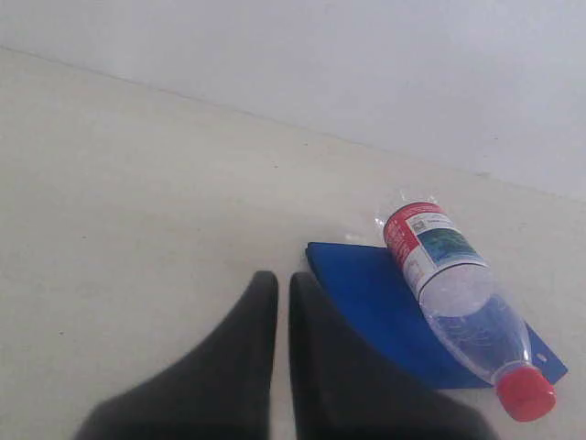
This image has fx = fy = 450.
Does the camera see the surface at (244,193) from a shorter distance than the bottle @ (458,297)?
no
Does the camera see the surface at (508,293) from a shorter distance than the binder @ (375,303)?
no
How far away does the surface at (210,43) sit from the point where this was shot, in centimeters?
65.7cm
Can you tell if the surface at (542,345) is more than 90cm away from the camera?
no
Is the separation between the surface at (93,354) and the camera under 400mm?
yes
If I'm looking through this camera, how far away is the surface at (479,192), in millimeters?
699mm
